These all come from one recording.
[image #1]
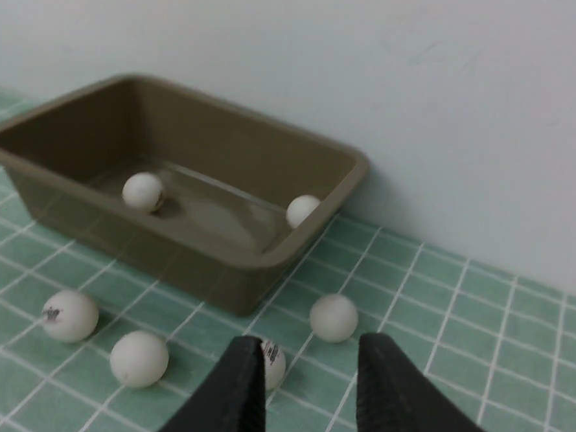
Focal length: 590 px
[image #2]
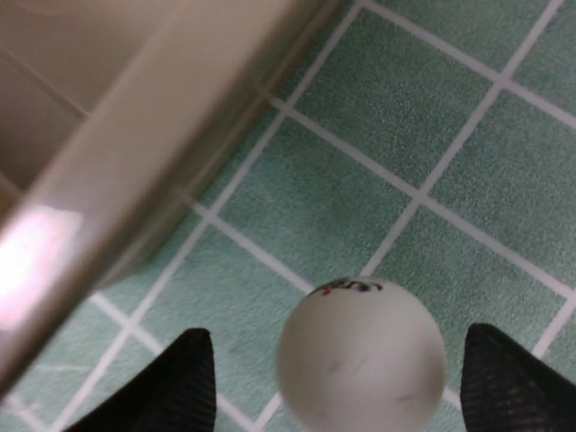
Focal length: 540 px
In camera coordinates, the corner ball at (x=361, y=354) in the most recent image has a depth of 112 mm.
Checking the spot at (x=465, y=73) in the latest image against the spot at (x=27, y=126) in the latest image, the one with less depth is the spot at (x=465, y=73) in the latest image.
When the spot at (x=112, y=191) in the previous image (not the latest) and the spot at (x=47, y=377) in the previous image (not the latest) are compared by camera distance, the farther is the spot at (x=112, y=191) in the previous image (not the latest).
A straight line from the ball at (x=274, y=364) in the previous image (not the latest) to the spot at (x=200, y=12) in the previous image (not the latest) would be 375 mm long.
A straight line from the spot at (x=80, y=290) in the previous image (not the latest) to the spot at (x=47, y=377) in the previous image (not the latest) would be 93 mm long.
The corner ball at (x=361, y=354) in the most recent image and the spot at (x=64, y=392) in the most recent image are 101 mm apart.
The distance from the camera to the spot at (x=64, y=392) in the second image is 166 mm.
